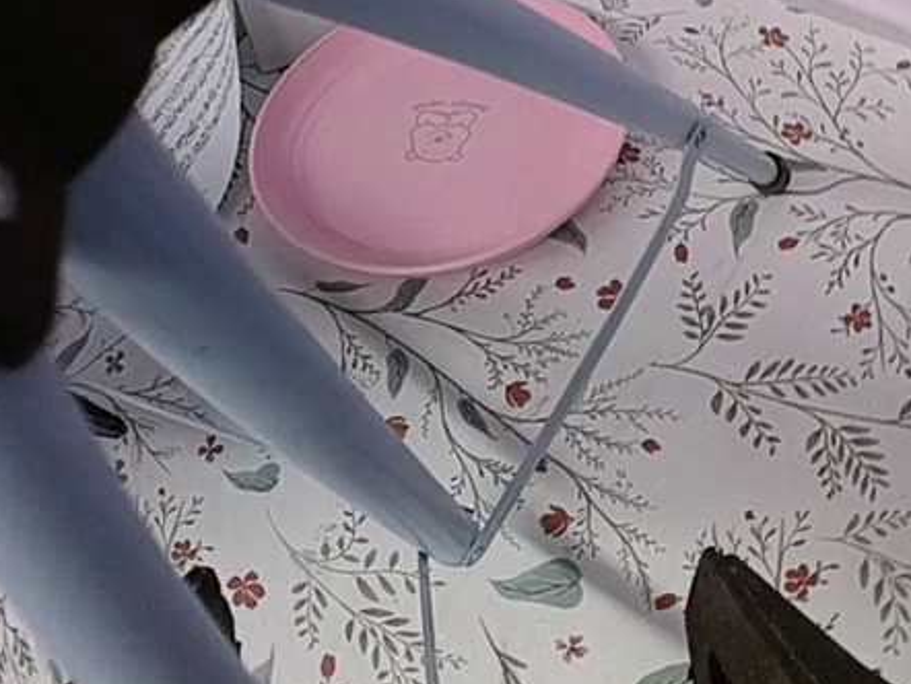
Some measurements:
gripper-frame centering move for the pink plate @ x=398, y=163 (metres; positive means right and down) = -0.029, 0.030
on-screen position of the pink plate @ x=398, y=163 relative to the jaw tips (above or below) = above
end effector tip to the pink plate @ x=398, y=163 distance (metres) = 0.287
